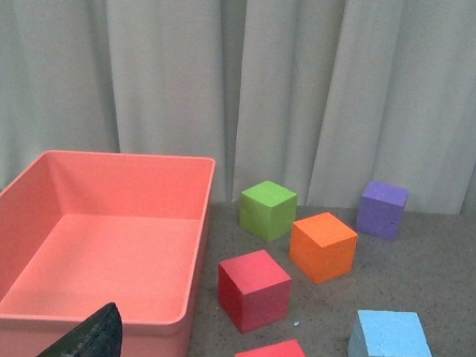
**What does the purple cube at column 383, row 201 measure across? Report lengths in cm. Use a full sentence.**
A gripper closing on the purple cube at column 383, row 201 needs an opening of about 6.1cm.

